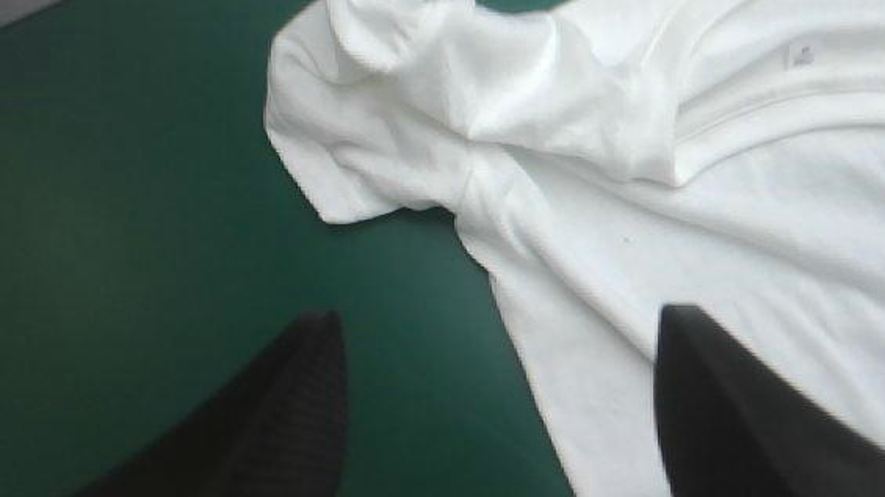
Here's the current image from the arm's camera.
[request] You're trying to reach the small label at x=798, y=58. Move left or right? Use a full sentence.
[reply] The small label at x=798, y=58 is positioned to the gripper's right.
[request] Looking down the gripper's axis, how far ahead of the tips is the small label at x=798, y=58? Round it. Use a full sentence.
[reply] Along the gripper's pointing direction, the small label at x=798, y=58 lies ahead of the fingertips by 0.26 m.
